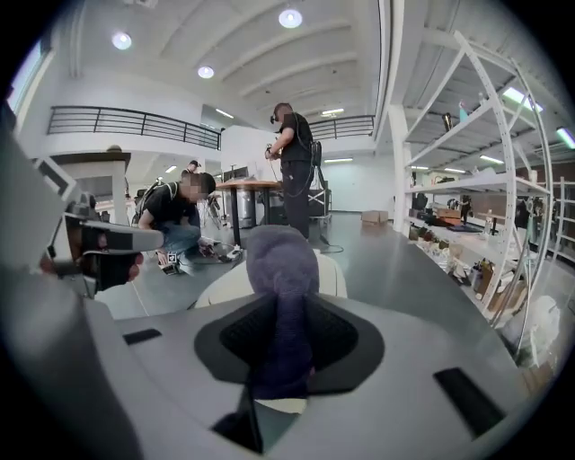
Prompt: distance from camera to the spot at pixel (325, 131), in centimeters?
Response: Approx. 453 centimeters

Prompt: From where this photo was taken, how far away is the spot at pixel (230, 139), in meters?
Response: Approx. 4.47 meters

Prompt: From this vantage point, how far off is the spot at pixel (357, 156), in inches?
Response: Approx. 187 inches

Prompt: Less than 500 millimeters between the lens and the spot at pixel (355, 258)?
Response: No

